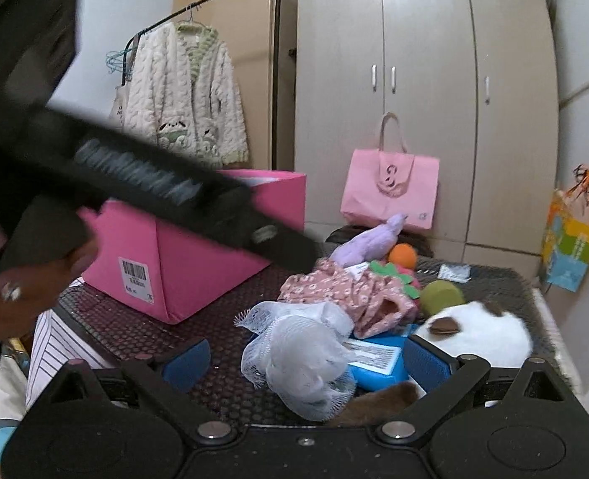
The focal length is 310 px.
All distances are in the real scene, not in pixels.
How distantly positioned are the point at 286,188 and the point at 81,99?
4.880 ft

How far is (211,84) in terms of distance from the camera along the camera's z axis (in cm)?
119.4

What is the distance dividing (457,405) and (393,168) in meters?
1.049

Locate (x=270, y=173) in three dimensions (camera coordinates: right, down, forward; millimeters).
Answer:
(-39, -106, 496)

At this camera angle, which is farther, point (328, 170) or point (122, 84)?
point (122, 84)

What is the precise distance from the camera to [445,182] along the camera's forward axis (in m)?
1.041

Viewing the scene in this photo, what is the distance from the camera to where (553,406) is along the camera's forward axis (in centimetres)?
4.5

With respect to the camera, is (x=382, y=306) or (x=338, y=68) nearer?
(x=382, y=306)

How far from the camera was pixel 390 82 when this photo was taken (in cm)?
102.2

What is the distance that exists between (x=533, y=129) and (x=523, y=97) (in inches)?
5.03

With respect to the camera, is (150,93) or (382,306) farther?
(150,93)

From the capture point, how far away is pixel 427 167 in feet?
3.193

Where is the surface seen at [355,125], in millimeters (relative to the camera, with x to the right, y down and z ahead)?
(227, -433, 1116)

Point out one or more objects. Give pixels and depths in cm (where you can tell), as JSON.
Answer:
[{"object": "mesh netting", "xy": [305, 363]}, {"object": "blue packet", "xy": [376, 363], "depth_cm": 19.6}]

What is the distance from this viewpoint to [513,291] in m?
0.330

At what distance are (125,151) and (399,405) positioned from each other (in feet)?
0.580

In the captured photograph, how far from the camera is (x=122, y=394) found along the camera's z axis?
0.072 meters

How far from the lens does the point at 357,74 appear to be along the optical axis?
1059 mm
